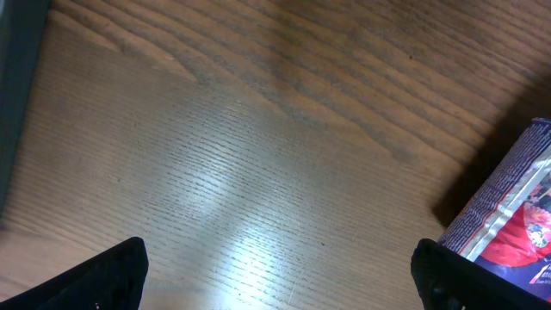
### How far do I shift left or right to line up with the package?
13.8 cm to the right to line up with the package.

### Advance the TCP 20 cm along its approach direction: would it remain short of the package?
No.

